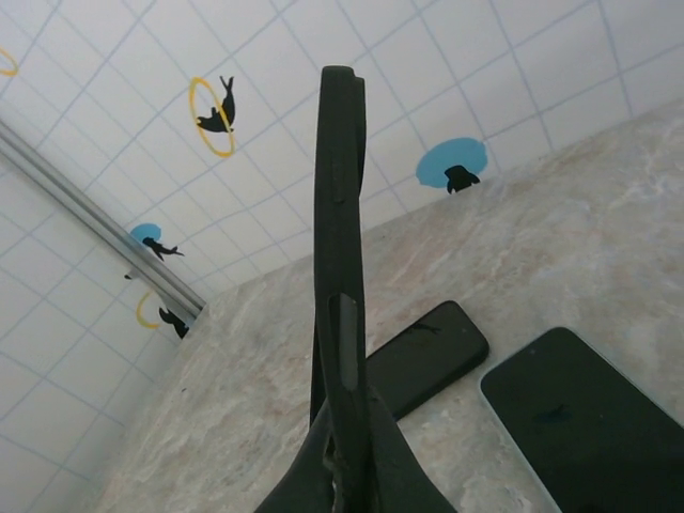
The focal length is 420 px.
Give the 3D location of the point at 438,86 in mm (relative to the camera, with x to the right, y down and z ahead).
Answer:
(101, -186, 454)

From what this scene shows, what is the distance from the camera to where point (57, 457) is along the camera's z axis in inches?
23.23

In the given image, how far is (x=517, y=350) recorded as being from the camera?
28.0cm

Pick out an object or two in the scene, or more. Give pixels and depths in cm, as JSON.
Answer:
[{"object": "black slab", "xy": [426, 358], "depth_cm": 32.8}, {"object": "phone case", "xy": [339, 214], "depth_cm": 9.2}]

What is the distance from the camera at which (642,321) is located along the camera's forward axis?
0.25 m

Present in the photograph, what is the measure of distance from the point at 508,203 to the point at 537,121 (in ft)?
0.34

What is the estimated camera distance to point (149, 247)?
2.510 feet

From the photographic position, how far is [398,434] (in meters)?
0.07

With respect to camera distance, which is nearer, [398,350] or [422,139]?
[398,350]

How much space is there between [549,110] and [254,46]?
1.096 ft

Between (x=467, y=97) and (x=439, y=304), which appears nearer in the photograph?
(x=439, y=304)

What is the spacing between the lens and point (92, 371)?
0.66 metres

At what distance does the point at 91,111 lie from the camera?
1.944 ft

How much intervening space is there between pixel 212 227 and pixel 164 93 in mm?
219

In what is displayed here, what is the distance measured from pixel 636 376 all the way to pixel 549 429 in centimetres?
5.8

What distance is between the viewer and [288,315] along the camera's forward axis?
54.9cm

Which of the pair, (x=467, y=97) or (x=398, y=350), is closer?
(x=398, y=350)

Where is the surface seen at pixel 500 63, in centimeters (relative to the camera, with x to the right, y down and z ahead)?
(15.8, -19.7, 42.3)
